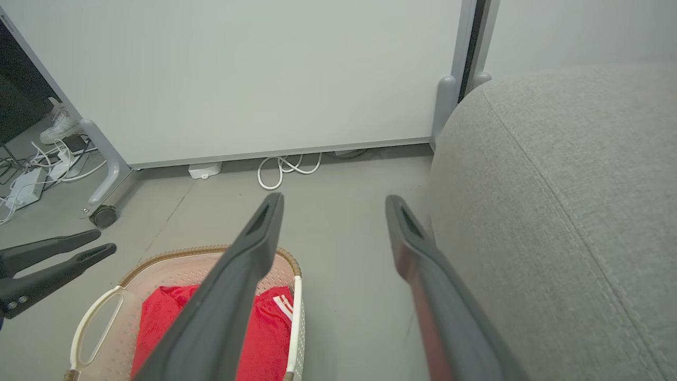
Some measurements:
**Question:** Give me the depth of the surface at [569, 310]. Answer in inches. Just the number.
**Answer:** 5.9

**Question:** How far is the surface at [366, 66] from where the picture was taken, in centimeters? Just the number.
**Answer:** 57.8

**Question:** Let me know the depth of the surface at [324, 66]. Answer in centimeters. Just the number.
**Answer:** 57.9

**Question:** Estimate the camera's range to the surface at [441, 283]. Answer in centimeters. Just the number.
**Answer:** 6.6

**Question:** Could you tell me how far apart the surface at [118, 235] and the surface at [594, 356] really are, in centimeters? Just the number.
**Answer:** 91.3

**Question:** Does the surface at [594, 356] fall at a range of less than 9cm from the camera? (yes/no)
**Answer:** no

